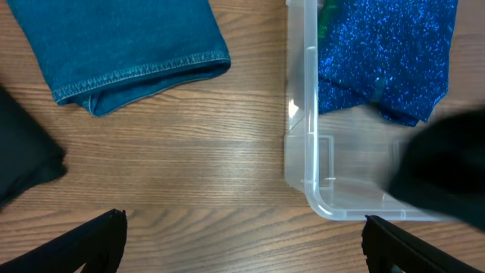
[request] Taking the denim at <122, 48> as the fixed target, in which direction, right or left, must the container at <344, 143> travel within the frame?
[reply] left
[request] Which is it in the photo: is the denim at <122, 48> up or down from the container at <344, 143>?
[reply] up
